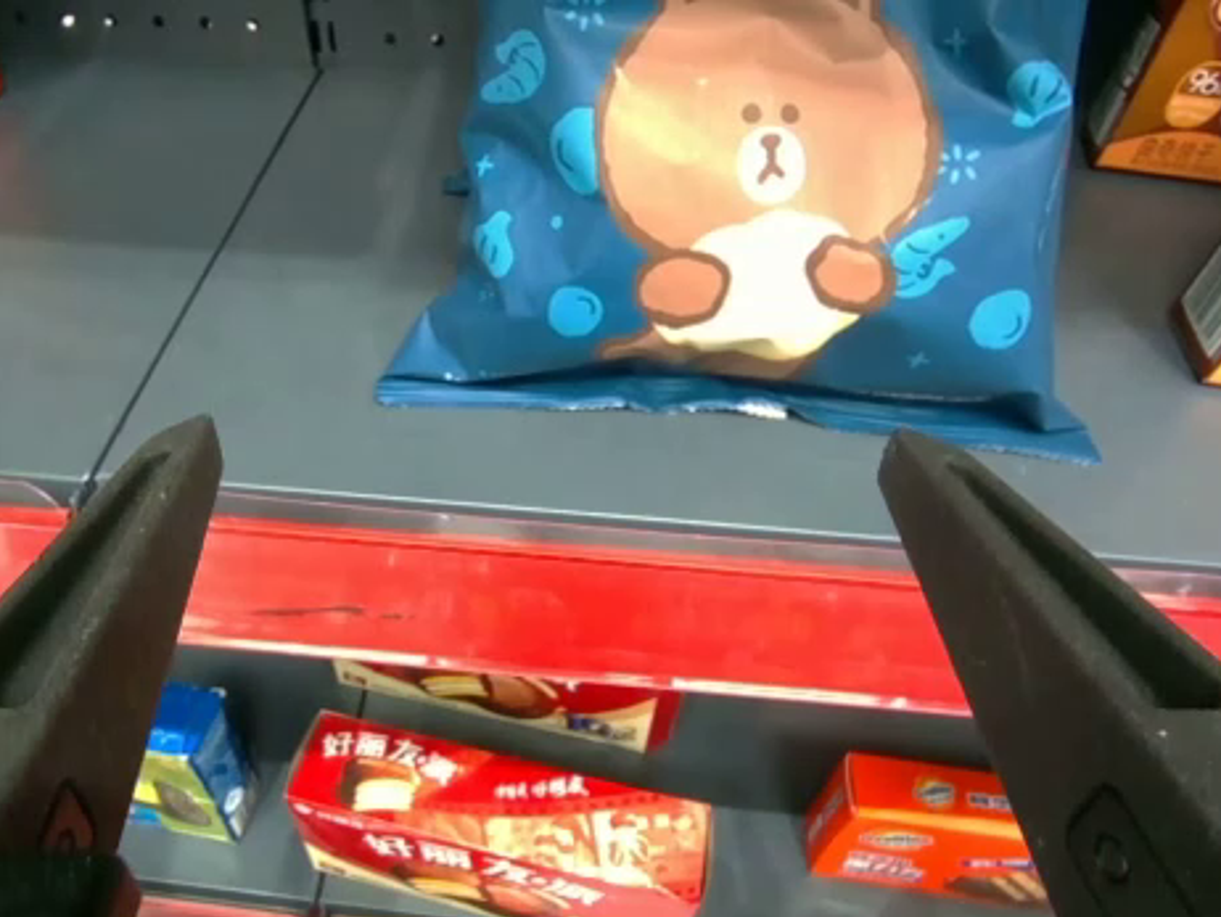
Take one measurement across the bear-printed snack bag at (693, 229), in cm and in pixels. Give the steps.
Actual size ≈ 14.7 cm
Opposite edges: (466, 229), (1058, 229)
Size in the image = 1058 - 466 = 592 px
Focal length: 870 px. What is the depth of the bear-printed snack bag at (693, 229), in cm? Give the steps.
Depth = focal length × actual size / size in the image = 870 × 14.7 / 592 = 21.6 cm
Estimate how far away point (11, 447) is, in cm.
24.4
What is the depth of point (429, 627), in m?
0.23
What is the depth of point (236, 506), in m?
0.23
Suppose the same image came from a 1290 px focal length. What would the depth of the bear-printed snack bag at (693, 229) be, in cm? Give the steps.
Depth = focal length × actual size / size in the image = 1290 × 14.7 / 592 = 32.0 cm
